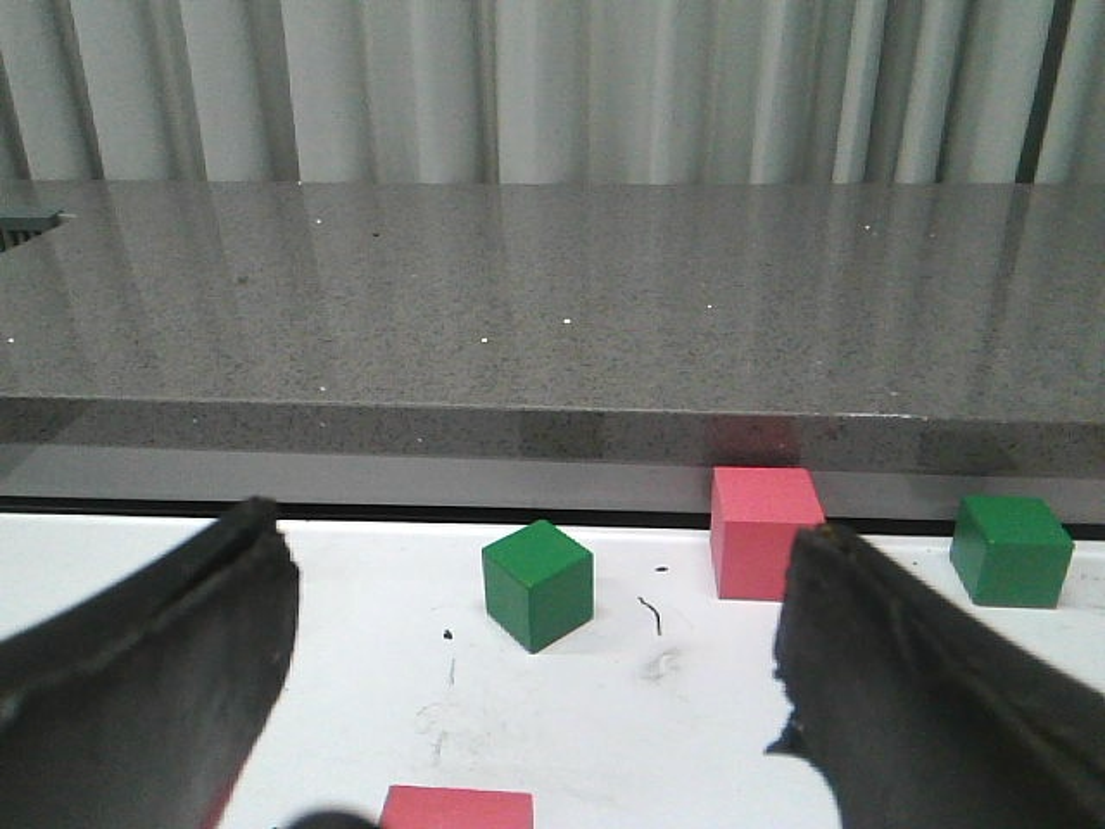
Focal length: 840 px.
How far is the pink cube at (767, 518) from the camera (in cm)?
52.2
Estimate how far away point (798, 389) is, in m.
0.581
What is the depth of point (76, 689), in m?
0.068
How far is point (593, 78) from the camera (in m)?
1.128
